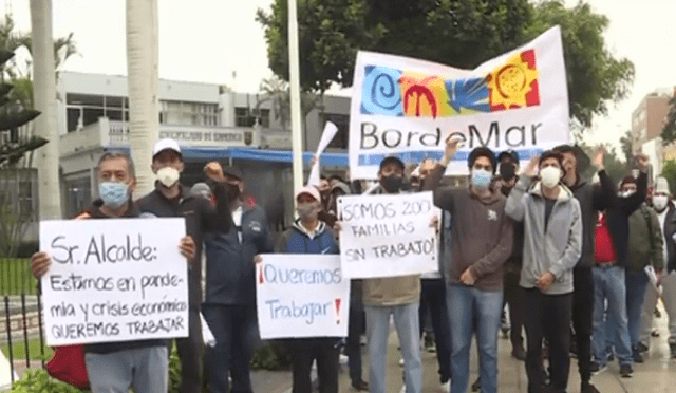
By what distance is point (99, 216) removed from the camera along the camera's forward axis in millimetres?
4730

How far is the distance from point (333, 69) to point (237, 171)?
61.4ft

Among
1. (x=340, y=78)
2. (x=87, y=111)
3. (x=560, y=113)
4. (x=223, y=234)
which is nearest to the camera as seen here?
(x=223, y=234)

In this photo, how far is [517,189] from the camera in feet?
21.3

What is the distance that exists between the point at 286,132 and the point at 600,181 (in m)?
29.4

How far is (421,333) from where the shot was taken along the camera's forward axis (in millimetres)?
8336

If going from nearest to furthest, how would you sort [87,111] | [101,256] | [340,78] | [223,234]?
1. [101,256]
2. [223,234]
3. [340,78]
4. [87,111]

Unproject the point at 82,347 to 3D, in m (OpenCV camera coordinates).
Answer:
(-1.44, 0.85, 4.80)

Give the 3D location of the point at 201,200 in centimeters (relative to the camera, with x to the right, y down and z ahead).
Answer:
(-87, 2, 537)

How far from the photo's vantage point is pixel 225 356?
6277 mm

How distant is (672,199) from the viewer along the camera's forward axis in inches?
375

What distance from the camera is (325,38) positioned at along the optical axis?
79.9 feet

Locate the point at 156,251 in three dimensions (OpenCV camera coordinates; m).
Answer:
(-1.02, 0.31, 4.80)

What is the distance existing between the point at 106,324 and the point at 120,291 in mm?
231

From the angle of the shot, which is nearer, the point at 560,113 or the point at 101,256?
the point at 101,256

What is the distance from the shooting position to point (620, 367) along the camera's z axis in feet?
26.5

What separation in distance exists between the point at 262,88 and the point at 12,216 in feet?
49.9

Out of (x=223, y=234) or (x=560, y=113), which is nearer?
(x=223, y=234)

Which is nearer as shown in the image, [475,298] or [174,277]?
[174,277]

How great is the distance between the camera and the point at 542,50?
7.30 metres

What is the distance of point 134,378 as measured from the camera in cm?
459

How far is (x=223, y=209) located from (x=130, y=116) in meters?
3.29

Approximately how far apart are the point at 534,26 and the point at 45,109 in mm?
17524
